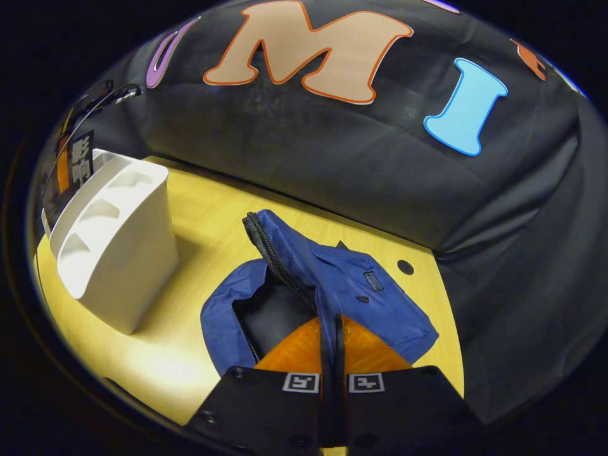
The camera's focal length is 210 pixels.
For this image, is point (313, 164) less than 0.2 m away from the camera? No.
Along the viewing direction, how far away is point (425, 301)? Approx. 0.401 m.
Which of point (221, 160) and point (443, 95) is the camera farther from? Point (221, 160).
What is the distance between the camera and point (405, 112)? Approx. 0.317 m.
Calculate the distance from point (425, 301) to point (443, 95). Approx. 0.553 m.
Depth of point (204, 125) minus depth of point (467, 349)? Approx. -0.091 m.
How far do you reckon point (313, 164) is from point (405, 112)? Approx. 0.253 m.
